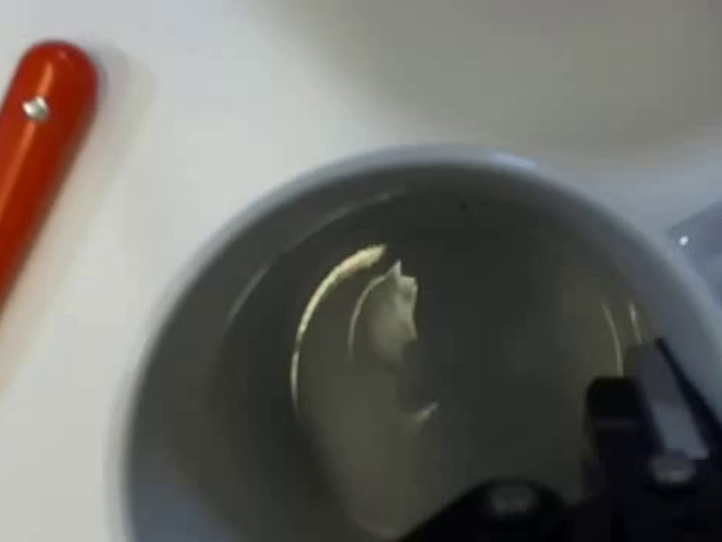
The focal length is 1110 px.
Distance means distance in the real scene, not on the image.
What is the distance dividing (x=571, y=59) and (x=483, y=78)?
0.070ft

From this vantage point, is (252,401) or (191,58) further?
(191,58)

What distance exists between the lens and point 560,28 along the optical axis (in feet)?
0.86

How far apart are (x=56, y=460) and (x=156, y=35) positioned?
0.346 ft

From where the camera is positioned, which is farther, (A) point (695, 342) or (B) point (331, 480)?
(B) point (331, 480)

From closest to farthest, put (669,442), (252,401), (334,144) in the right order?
(669,442), (252,401), (334,144)

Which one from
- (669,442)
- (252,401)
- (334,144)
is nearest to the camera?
(669,442)

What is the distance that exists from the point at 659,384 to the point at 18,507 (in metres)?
0.18

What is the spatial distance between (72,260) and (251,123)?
0.05 metres

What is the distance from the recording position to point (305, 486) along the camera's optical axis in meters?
0.20

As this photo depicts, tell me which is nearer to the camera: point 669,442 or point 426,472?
point 669,442

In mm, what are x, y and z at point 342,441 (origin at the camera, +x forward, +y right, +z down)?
(211, -3, 32)

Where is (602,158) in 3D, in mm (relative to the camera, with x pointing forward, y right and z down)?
(263, 58, -27)

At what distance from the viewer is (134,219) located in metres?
0.28

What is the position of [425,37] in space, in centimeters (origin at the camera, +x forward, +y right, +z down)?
(26.6, 1.6, -5.5)

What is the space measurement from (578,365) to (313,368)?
0.05m

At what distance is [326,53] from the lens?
0.881 ft

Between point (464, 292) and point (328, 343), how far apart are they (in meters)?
0.03

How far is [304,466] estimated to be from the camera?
207 millimetres

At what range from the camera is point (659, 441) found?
0.451 ft

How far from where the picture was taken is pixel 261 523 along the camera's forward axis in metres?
0.19

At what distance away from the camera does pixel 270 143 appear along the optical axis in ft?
0.89

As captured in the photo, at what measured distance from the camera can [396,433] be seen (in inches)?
8.28
